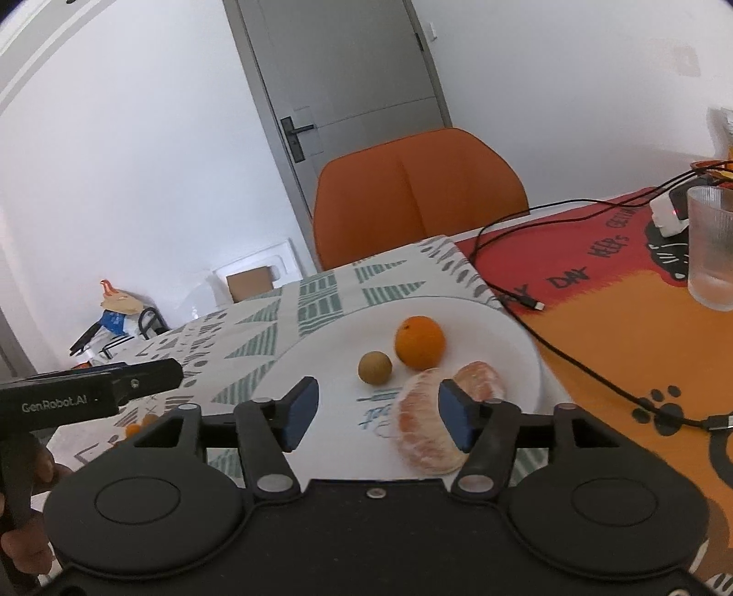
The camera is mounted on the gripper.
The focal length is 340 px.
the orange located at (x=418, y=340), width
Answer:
39 mm
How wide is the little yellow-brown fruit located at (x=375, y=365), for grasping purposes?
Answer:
26 mm
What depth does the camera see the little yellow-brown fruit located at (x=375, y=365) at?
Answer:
259 mm
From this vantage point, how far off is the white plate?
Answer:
225 mm
